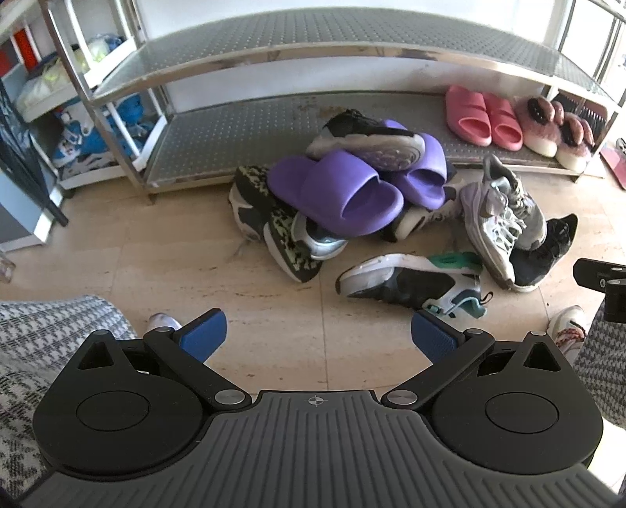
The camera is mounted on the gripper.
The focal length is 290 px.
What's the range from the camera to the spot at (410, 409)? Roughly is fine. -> about 6cm
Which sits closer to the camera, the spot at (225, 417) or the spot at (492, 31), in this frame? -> the spot at (225, 417)
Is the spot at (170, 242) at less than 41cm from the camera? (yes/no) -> no
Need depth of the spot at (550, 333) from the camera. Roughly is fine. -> about 40cm
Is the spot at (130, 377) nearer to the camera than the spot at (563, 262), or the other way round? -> the spot at (130, 377)
